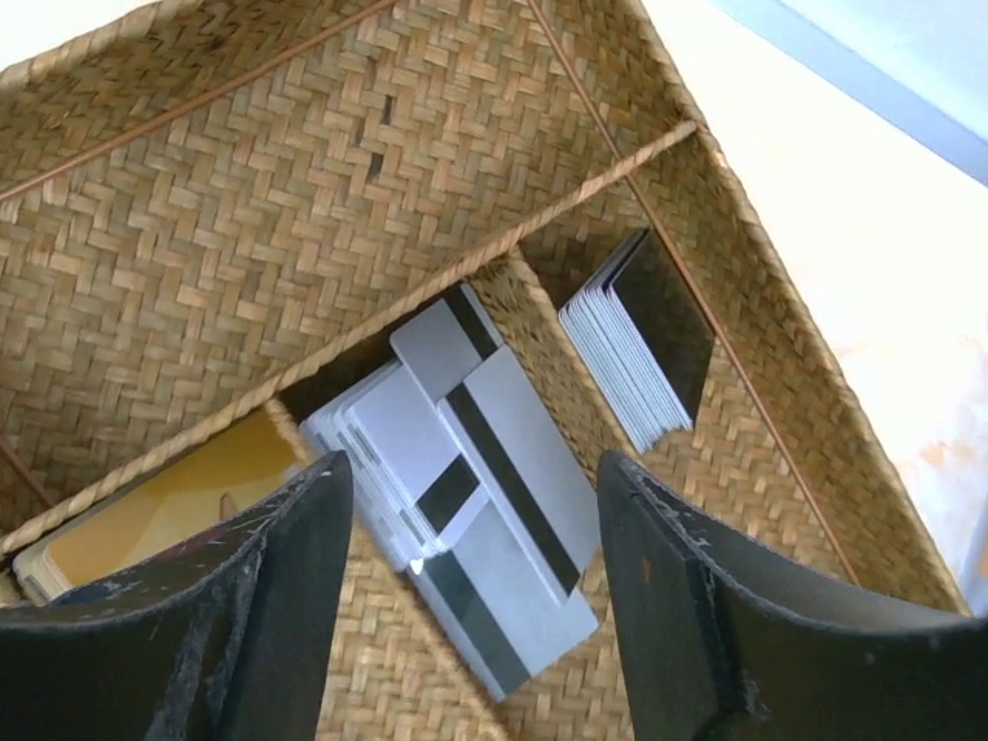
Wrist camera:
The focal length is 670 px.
Would you say the woven tray near (148, 230) is left or right of the gripper? Reply in plain English. I'd say left.
Find the depth of the woven tray near (148, 230). I need it in millimetres. Reply in plain English. Its depth is about 227 millimeters.
